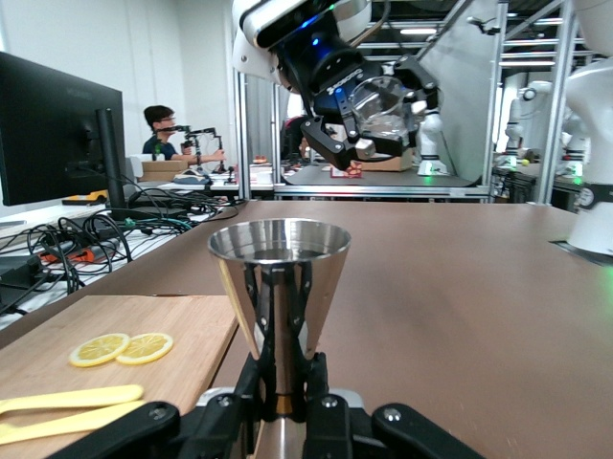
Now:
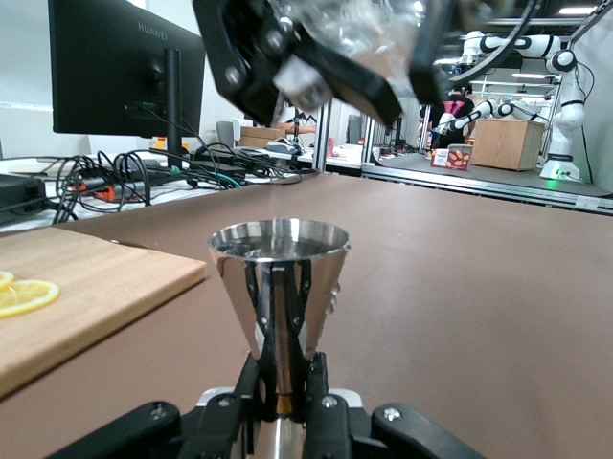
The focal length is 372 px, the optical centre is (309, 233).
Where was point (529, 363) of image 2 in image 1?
[471, 311]
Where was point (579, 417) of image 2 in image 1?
[504, 330]
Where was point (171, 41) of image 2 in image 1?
[95, 100]
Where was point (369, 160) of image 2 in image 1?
[279, 180]
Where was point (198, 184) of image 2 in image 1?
[153, 231]
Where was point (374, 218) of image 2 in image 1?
hidden
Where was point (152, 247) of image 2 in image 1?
[180, 294]
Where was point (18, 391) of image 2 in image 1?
hidden
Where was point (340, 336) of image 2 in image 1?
[363, 322]
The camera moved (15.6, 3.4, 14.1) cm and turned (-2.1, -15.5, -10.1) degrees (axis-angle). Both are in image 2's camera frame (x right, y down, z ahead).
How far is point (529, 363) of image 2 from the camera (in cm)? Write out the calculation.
Same point in image 1: (471, 311)
Lens distortion: small
Corrected for the turn = (471, 311) rotated by (2.1, 15.5, 10.1) degrees = (588, 350)
Disparity in x = 588 - 529 = 59 px
Pixels from centre = 588 - 309 = 279 px
Depth = (focal length × move right - pixels from centre × move ahead) / disparity = (372 × 15.6 - 279 × 14.1) / 59 = (5803.2 - 3933.9) / 59 = 1869.3 / 59 = 31.7 cm
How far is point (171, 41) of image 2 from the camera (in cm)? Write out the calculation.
Same point in image 1: (95, 100)
Lens distortion: small
Corrected for the turn = (95, 100) rotated by (2.1, 15.5, 10.1) degrees = (235, 74)
Disparity in x = 235 - 171 = 64 px
Pixels from centre = 235 - 309 = -74 px
Depth = (focal length × move right - pixels from centre × move ahead) / disparity = (372 × 15.6 - (-74) × 14.1) / 64 = (5803.2 - (-1043.4)) / 64 = 6846.6 / 64 = 107.0 cm
